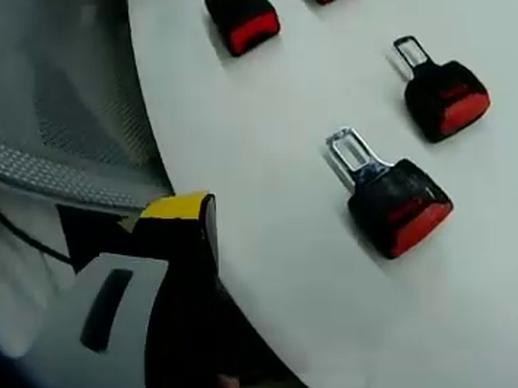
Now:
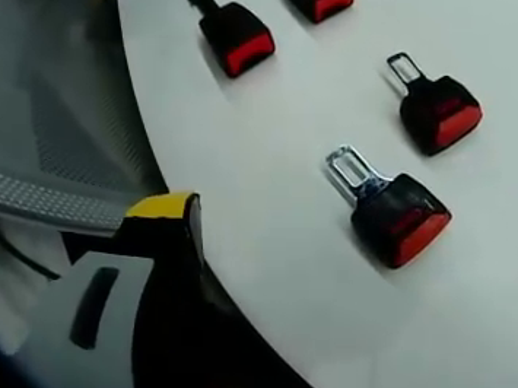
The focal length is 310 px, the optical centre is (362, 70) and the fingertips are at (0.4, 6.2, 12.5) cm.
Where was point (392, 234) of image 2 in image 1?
[390, 223]
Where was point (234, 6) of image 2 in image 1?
out of view
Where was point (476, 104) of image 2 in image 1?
[484, 91]
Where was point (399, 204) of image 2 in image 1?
[398, 191]
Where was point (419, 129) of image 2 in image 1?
[424, 114]
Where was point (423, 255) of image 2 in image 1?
[422, 246]
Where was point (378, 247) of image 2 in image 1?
[375, 235]
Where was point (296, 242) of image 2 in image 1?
[292, 227]
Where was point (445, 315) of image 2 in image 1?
[439, 310]
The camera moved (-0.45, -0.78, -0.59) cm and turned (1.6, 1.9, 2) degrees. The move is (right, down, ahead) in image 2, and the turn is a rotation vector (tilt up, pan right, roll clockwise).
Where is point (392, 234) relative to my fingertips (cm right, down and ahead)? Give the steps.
Same point in image 1: (390, 223)
Lens distortion: too large to triangulate
Depth by eye: about 16.7 cm
Right of the camera: about 1.8 cm
Down from the camera: about 9.8 cm
Offset = (right, down, depth) - fingertips = (1.8, 9.8, 16.7) - (0.4, 6.2, 12.5) = (1.4, 3.6, 4.2) cm
Would the fingertips close on that exact spot? no
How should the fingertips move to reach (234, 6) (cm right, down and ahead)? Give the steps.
Same point in image 1: out of view, so can't triangulate
Depth by eye: about 28.3 cm
Right of the camera: about -12.7 cm
Down from the camera: about -6.3 cm
Offset = (right, down, depth) - fingertips = (-12.7, -6.3, 28.3) - (0.4, 6.2, 12.5) = (-13.1, -12.5, 15.8) cm
Would the fingertips close on that exact spot? no
